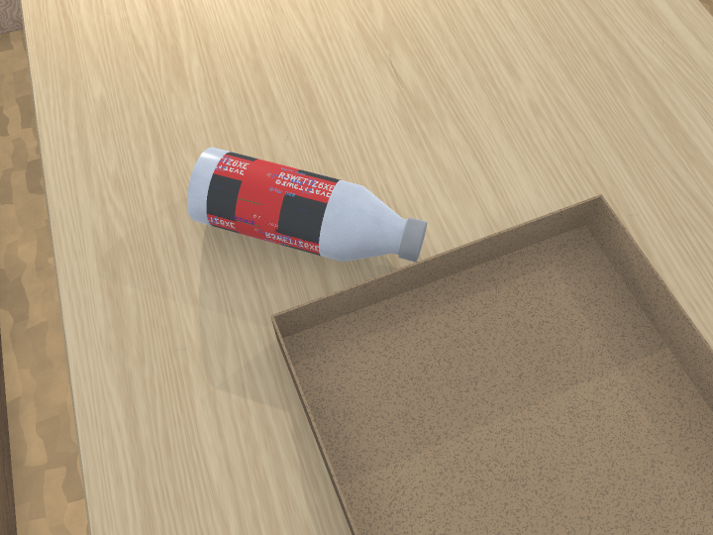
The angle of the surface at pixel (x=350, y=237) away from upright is 34 deg.
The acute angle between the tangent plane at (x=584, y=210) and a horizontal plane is 90 deg.
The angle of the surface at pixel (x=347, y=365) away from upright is 90 deg.
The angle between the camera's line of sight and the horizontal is 61 deg.
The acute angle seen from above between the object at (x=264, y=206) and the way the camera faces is 73 deg.
